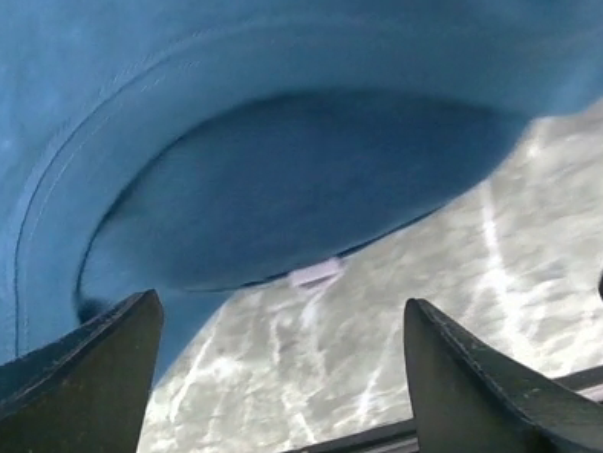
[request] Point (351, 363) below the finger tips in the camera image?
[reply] Yes
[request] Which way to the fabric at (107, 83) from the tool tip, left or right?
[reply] Left
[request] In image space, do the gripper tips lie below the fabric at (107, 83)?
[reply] Yes
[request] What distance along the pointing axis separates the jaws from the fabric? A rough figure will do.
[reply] 0.05 metres
